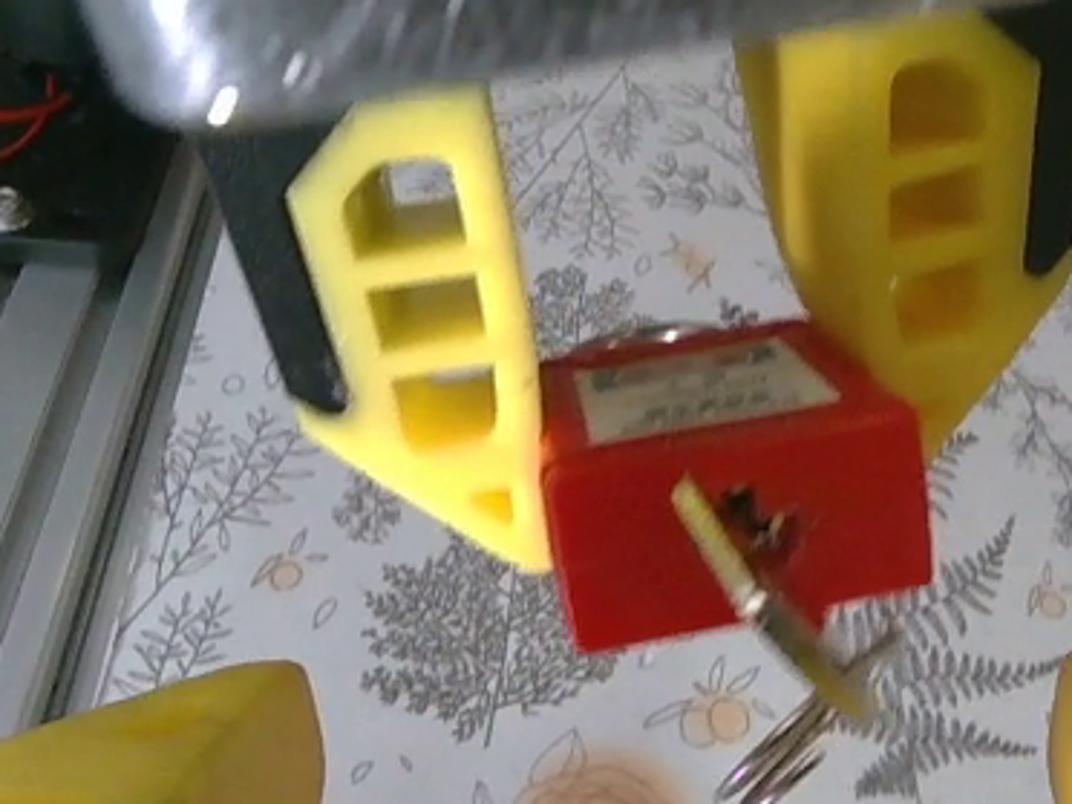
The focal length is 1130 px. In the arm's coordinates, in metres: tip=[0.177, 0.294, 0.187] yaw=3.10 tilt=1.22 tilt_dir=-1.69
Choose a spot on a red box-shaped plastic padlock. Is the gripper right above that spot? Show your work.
Red box-shaped plastic padlock: pixel (785, 430)
Where the gripper would land: (688, 713)
Gap right in the picture ≈ 0.010 m
Gap up in the picture ≈ 0.027 m
Picture right, in the arm's axes = (cos(yaw), sin(yaw)) = (cos(3.10), sin(3.10)) = (-0.999, 0.042)
Picture up, in the arm's axes = (-sin(yaw), cos(yaw)) = (-0.042, -0.999)
Move = gap right * picture right + gap up * picture up = 0.010 * (-0.999, 0.042) + 0.027 * (-0.042, -0.999) = (-0.011, -0.027) m
Target = tip + move = (0.177, 0.294) + (-0.011, -0.027) = (0.166, 0.267) m
Length of the move = sqrt((-0.011)^2 + (-0.027)^2) = 0.029 m
Lined up (within 0.02 m)? 0.029 >= 0.02, so no
